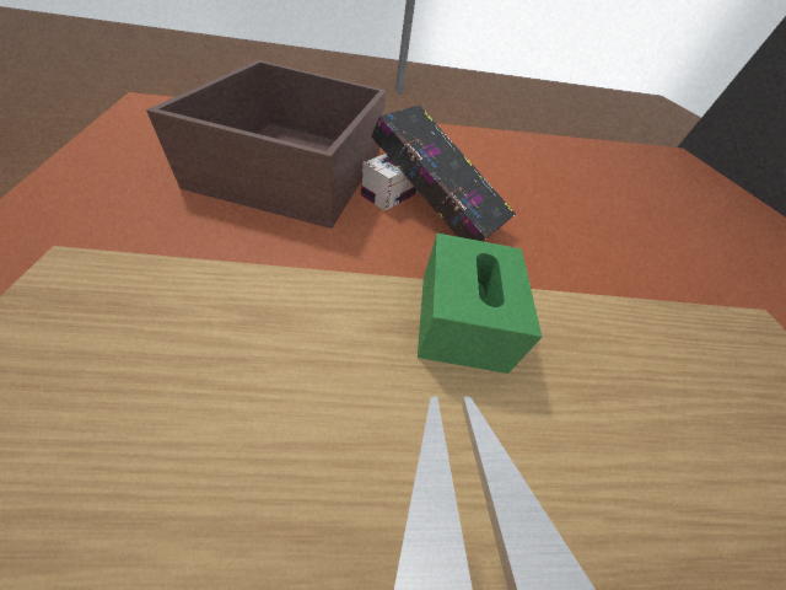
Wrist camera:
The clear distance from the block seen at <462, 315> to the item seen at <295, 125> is 4.0 in.
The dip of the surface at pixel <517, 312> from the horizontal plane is 0°.
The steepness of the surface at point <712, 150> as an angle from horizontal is 90°.
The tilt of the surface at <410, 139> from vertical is 69°.
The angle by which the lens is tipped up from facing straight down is 41°.
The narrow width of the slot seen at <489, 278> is 0.7 in.
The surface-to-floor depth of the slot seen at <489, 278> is 1.1 in.
